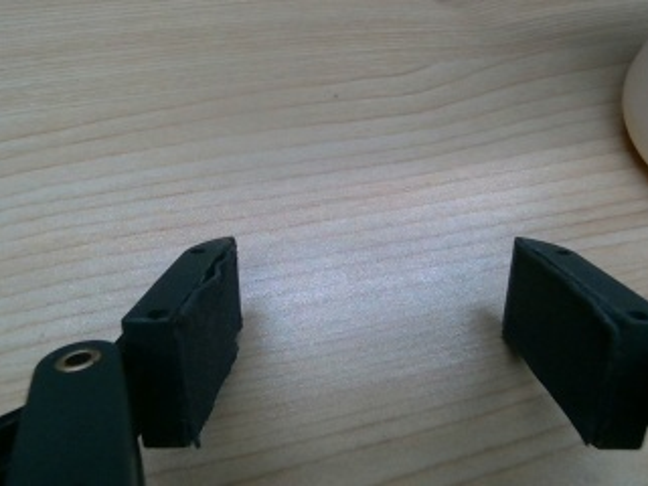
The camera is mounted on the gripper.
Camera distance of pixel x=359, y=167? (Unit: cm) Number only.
13.1
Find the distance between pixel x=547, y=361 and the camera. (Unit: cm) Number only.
7.9
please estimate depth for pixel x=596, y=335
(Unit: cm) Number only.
6.7
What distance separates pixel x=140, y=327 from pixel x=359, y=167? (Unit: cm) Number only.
8.5
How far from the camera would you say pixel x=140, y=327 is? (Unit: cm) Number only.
6.2
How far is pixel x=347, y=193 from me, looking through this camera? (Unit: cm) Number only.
12.6
